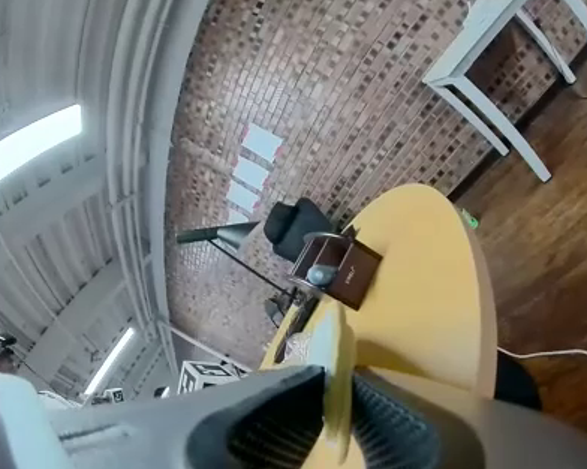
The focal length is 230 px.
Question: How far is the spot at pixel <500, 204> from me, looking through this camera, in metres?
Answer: 0.967 metres.

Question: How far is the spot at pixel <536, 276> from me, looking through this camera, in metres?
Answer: 0.573 metres.

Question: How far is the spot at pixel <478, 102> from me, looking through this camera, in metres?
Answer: 0.706 metres.

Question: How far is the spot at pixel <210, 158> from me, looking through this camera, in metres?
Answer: 2.011 metres.

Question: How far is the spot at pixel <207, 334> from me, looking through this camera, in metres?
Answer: 4.224 metres.

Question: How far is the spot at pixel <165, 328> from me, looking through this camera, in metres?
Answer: 4.412 metres.

